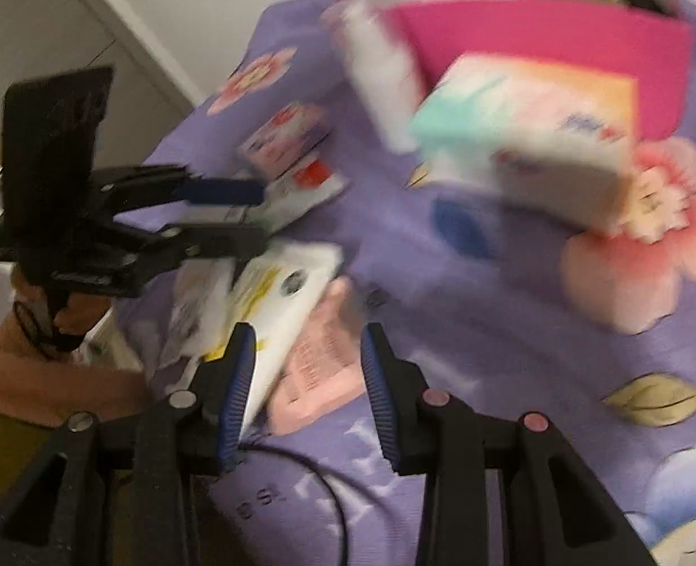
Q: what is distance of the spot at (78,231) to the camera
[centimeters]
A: 14
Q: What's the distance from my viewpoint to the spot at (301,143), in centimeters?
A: 27
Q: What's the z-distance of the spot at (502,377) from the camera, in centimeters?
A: 14
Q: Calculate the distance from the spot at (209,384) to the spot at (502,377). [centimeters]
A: 12
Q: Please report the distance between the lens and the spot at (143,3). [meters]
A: 0.76
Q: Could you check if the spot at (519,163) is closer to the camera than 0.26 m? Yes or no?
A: yes
